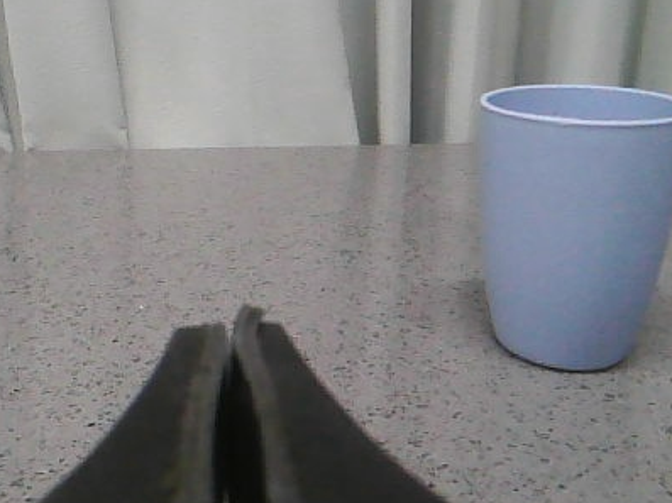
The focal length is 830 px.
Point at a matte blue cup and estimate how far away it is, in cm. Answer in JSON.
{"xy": [581, 160], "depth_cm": 29.7}
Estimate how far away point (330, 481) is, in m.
0.08
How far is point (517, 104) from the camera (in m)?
0.36
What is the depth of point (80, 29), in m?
0.65
